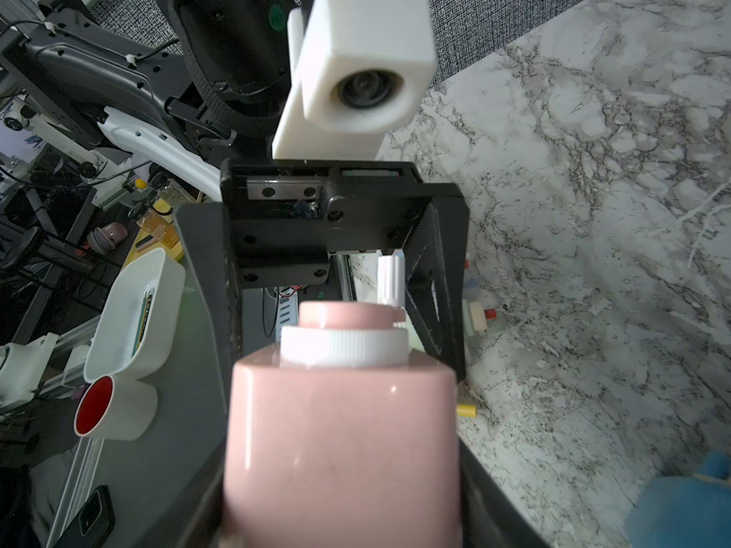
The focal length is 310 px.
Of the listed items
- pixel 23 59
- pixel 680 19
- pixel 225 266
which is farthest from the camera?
pixel 680 19

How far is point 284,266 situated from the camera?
0.542 ft

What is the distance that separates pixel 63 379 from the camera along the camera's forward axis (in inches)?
24.70

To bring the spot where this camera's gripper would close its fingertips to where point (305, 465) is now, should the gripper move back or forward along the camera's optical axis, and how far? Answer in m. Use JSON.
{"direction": "back", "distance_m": 0.025}

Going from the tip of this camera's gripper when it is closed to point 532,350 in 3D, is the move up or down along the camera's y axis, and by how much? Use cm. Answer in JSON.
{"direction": "down", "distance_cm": 2.4}

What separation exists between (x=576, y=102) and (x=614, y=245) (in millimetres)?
219

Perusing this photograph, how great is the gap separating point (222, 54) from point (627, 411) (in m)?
0.391

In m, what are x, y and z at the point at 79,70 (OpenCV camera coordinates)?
(-0.263, -0.174, 0.256)

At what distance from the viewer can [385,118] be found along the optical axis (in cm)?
9.4

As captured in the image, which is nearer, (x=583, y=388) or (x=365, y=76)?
(x=365, y=76)

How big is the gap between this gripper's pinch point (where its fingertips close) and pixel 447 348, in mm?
64

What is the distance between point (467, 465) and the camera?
0.276 ft

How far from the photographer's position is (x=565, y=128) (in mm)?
432

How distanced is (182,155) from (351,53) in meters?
0.360

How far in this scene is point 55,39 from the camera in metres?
0.250

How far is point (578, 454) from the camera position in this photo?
11.10 inches

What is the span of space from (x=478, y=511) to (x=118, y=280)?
800mm

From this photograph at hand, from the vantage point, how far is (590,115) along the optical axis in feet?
1.400

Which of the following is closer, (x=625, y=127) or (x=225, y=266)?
(x=225, y=266)

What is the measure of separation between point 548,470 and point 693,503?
3.87 inches

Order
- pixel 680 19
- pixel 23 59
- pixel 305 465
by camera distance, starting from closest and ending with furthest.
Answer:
pixel 305 465
pixel 23 59
pixel 680 19

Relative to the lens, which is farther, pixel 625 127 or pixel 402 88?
pixel 625 127

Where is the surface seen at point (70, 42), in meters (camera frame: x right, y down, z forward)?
(-0.268, -0.196, 0.251)

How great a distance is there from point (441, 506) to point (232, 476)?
0.162ft

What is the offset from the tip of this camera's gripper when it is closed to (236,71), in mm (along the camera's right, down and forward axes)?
(-65, -153, 66)

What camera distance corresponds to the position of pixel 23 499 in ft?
2.284

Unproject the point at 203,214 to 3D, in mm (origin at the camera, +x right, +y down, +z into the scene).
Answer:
(-68, -23, 123)
